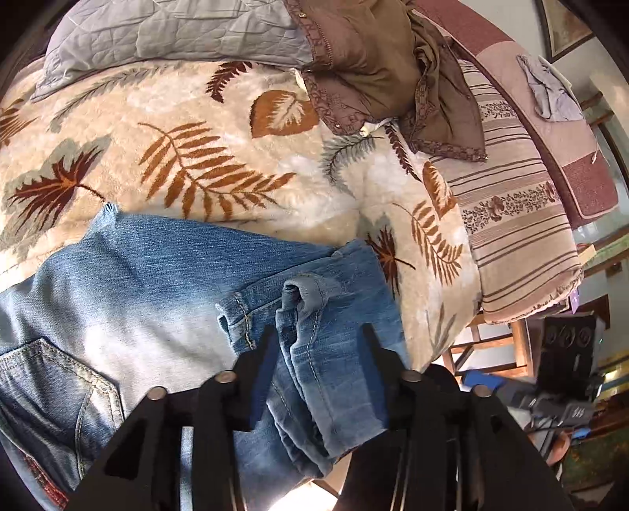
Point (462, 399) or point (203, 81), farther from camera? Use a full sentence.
Ranking point (462, 399) and point (203, 81) by depth, the farther comes out as point (203, 81).
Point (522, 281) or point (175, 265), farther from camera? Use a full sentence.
Ranking point (522, 281) and point (175, 265) by depth, the farther comes out as point (522, 281).
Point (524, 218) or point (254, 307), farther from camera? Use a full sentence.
Ranking point (524, 218) and point (254, 307) by depth, the farther comes out as point (524, 218).
